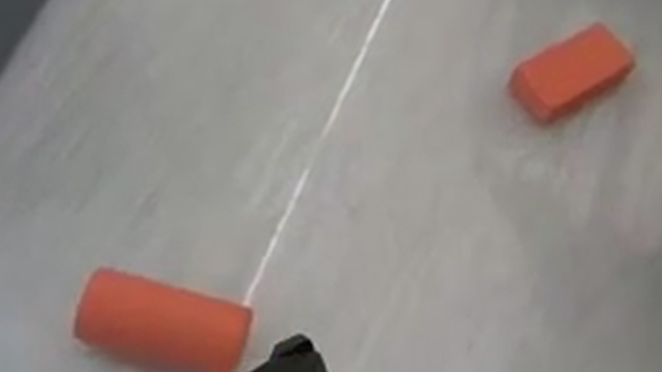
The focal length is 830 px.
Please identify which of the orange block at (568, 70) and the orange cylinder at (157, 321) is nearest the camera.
the orange cylinder
